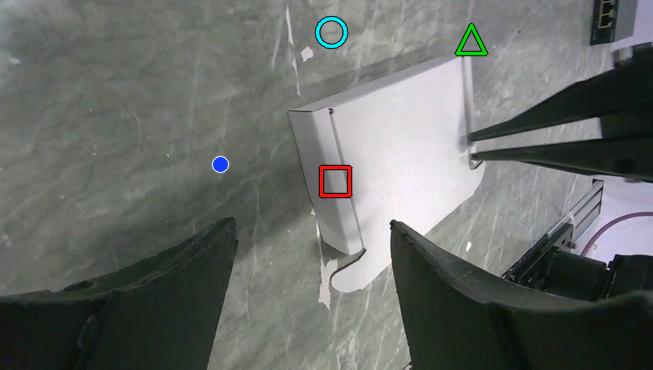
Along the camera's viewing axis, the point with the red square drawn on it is 166 mm out.
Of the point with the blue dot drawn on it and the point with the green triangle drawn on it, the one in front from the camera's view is the point with the blue dot drawn on it.
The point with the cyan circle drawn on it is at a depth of 177 mm.
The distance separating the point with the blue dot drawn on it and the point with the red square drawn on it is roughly 55 mm.
